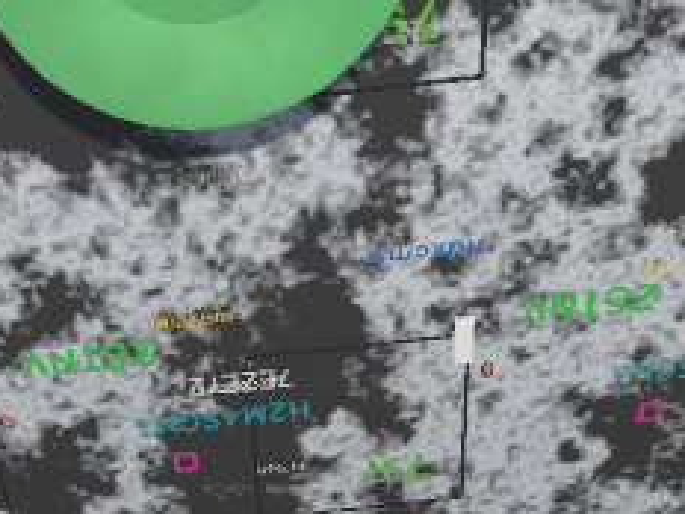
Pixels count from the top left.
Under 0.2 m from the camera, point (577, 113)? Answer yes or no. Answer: No
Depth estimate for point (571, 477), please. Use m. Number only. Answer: 0.560
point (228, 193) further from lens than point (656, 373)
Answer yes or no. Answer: No
